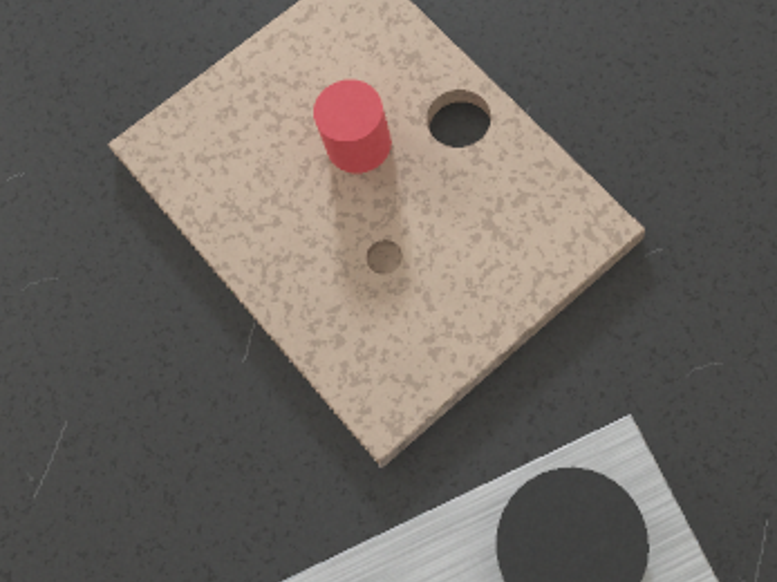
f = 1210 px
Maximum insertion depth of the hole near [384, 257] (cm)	0.4cm
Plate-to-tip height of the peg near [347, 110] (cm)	2.2cm
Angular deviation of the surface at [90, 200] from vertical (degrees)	90°
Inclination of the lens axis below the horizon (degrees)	70°
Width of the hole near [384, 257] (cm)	1.1cm
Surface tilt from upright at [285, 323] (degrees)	90°
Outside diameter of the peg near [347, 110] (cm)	2.0cm
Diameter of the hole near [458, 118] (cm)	2.0cm
